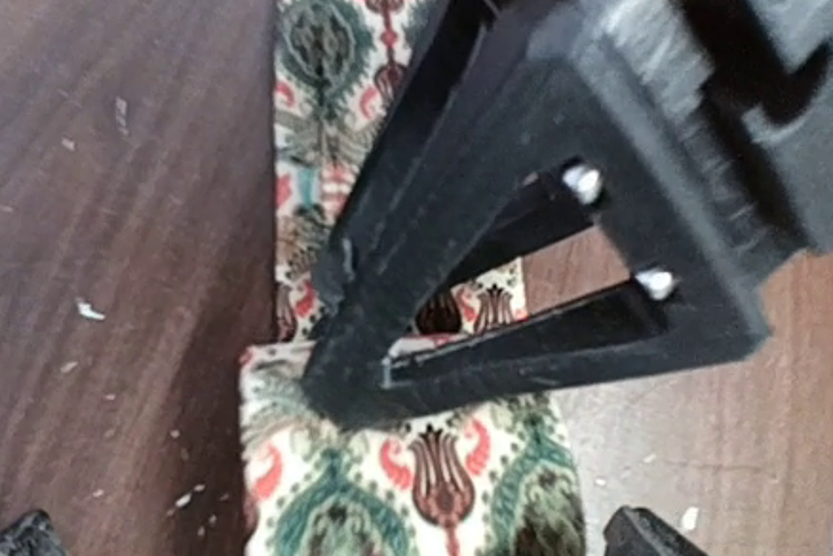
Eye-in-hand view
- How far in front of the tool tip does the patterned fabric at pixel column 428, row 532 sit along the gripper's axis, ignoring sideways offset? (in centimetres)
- About 0.9 centimetres along the axis.
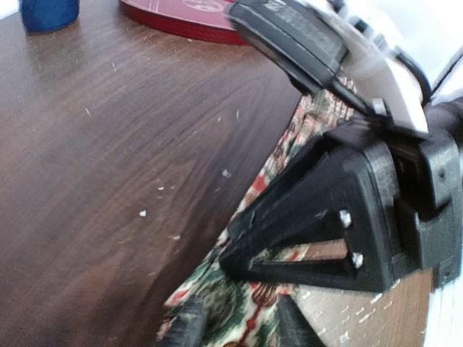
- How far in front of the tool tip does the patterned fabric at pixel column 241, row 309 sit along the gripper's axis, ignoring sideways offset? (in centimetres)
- About 2.0 centimetres along the axis.
